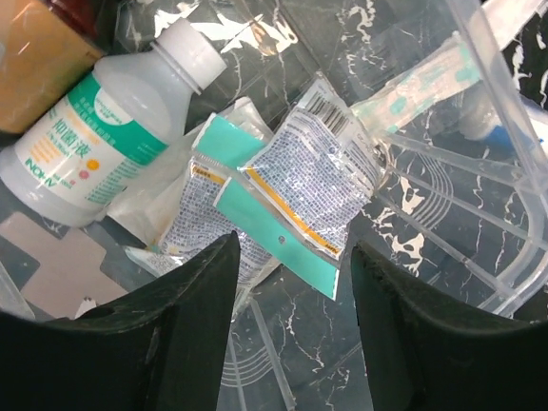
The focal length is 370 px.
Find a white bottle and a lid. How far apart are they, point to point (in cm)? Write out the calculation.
White bottle: at (107, 130), depth ≈ 15.0 cm
Lid: at (183, 43), depth ≈ 15.6 cm
Offset across the image ≈ 4.8 cm
Depth offset = 15.6 − 15.0 = 0.6 cm
Distance = √(offset across the image² + depth offset²) = √(4.8² + 0.6²) = 4.8 cm
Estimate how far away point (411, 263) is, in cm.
28.1
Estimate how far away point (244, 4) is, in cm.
18.9
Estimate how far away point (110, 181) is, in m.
0.161
